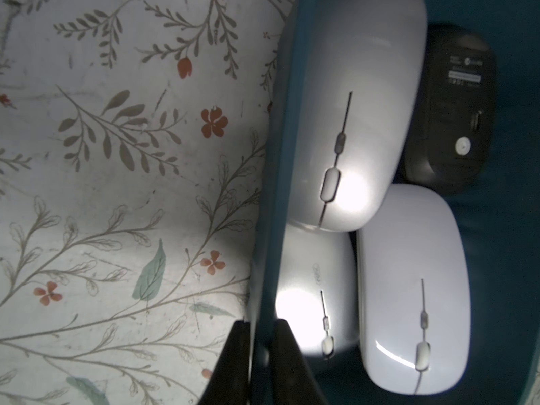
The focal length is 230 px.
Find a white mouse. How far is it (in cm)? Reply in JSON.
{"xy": [413, 276], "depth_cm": 12.1}
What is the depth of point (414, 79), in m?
0.096
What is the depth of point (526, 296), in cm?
12.5
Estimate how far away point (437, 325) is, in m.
0.118
